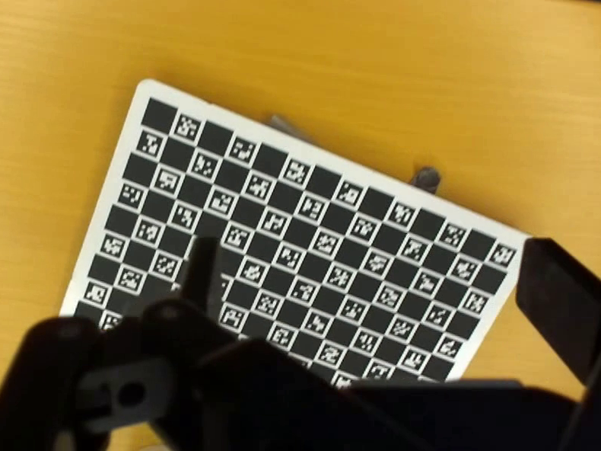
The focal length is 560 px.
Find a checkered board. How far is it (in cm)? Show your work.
Pixel: (371, 270)
Edge pixels: (100, 195), (487, 329)
Apparent size = √((487 − 100)² + (329 − 195)²) = 410 px
Physical size ≈ 29.8 cm
Depth = focal length × physical size ÷ apparent size = 560 × 29.8 ÷ 410 = 40.7 cm
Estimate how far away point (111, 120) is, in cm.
39.4
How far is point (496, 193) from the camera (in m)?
0.408
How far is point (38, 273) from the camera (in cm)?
41.7
